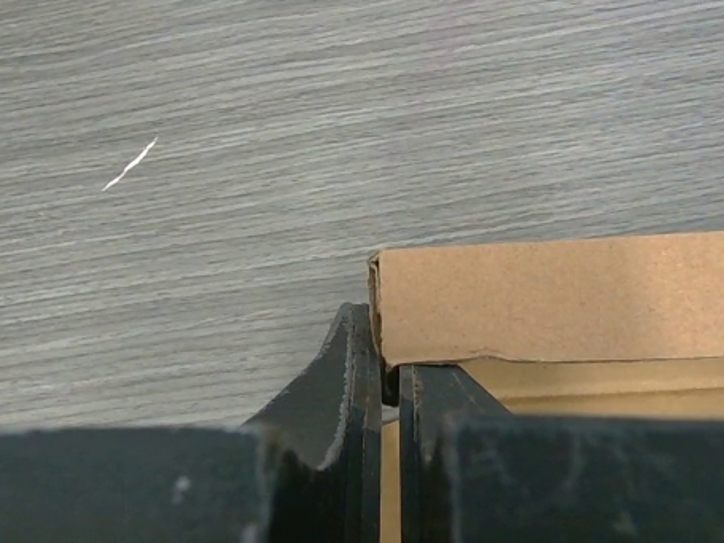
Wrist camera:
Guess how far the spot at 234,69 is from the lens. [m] approx. 0.23 m
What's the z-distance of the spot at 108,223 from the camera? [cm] approx. 22 cm
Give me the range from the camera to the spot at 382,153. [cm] approx. 21 cm
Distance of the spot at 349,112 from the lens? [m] approx. 0.21 m
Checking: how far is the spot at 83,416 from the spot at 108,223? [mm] approx. 64 mm
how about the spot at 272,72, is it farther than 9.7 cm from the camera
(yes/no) yes
